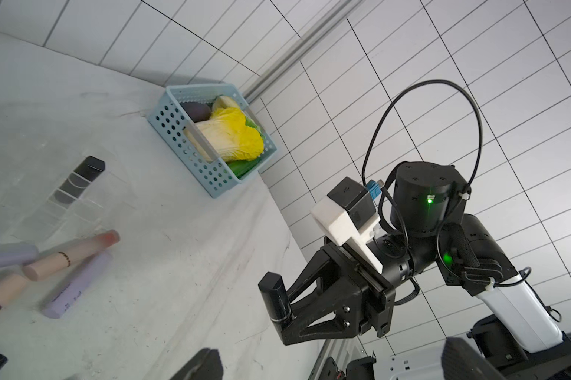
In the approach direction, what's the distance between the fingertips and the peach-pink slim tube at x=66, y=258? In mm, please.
About 170mm
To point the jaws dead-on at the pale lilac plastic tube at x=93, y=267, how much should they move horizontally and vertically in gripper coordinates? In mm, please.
275mm to the left, then 105mm down
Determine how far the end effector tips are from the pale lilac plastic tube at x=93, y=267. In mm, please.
About 347mm
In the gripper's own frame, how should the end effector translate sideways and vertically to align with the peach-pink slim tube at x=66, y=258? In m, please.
0.286m to the left, then 0.082m down
